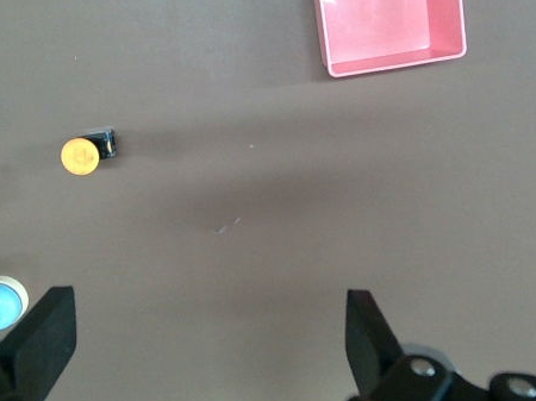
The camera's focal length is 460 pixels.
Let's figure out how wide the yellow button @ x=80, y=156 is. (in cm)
3.9cm
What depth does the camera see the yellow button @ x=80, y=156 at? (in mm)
479mm
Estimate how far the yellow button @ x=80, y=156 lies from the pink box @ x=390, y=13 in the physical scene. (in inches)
15.0in
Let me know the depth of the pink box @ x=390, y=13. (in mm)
535mm
